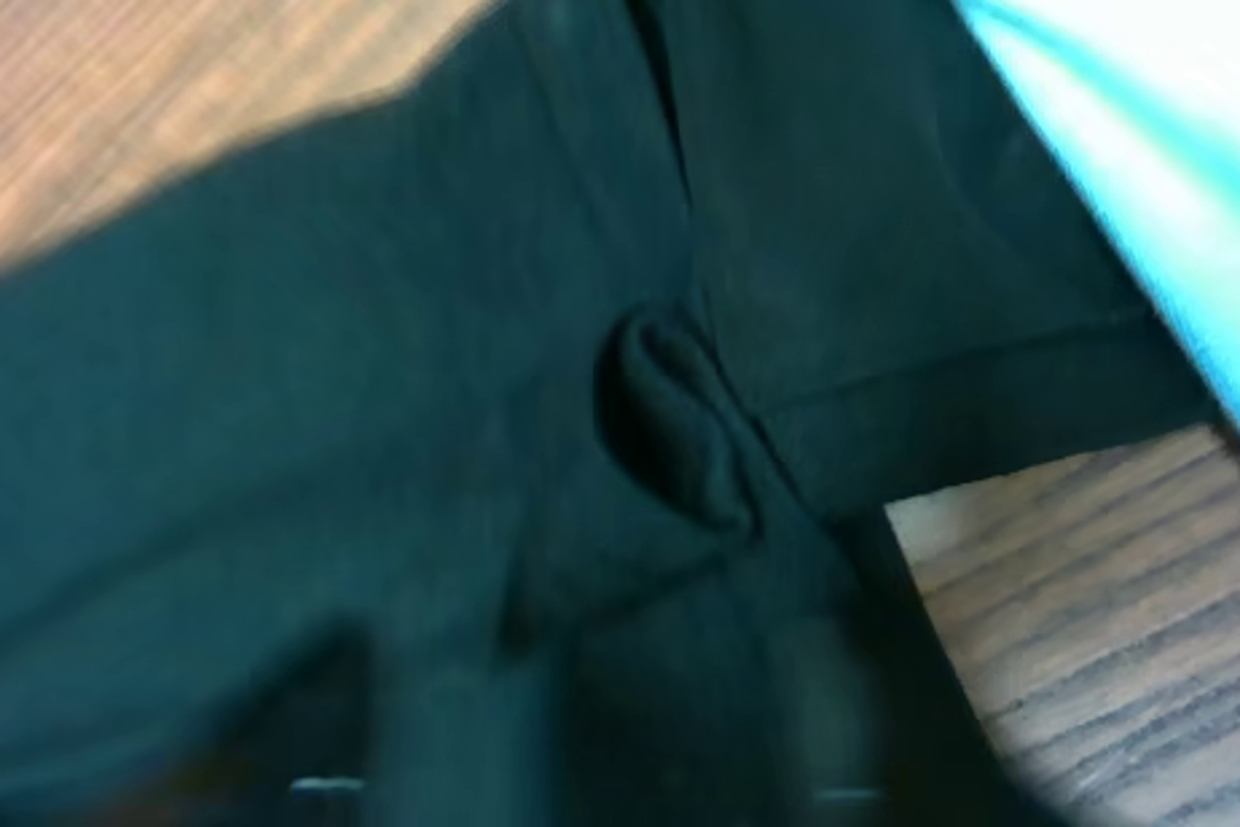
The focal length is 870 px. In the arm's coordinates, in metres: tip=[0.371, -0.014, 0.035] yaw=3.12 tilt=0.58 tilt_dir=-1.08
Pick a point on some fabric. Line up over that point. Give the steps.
Fabric: pixel (1222, 60)
Spot straight below the gripper: (672, 580)
Error right in the picture ≈ 0.073 m
Error up in the picture ≈ 0.072 m
Picture right, in the arm's axes = (cos(yaw), sin(yaw)) = (cos(3.12), sin(3.12)) = (-1.000, 0.022)
Picture up, in the arm's axes = (-sin(yaw), cos(yaw)) = (-0.022, -1.000)
Move = error right · picture right + error up · picture up = 0.073 · (-1.000, 0.022) + 0.072 · (-0.022, -1.000) = (-0.075, -0.070) m
New position = tip + move = (0.371, -0.014) + (-0.075, -0.070) = (0.296, -0.084) m
Length of the move = √((-0.075)² + (-0.070)²) = 0.103 m
Already lined up (within 0.02 m)? 0.103 ≥ 0.02, so no
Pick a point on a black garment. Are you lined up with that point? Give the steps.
Black garment: pixel (446, 425)
Spot straight below the gripper: (672, 580)
Error right in the picture ≈ -0.041 m
Error up in the picture ≈ 0.024 m
Picture right, in the arm's axes = (cos(yaw), sin(yaw)) = (cos(3.12), sin(3.12)) = (-1.000, 0.022)
Picture up, in the arm's axes = (-sin(yaw), cos(yaw)) = (-0.022, -1.000)
Move = error right · picture right + error up · picture up = -0.041 · (-1.000, 0.022) + 0.024 · (-0.022, -1.000) = (0.040, -0.025) m
New position = tip + move = (0.371, -0.014) + (0.040, -0.025) = (0.411, -0.039) m
Length of the move = √(0.040² + (-0.025)²) = 0.047 m
Lined up (within 0.02 m)? 0.047 ≥ 0.02, so no
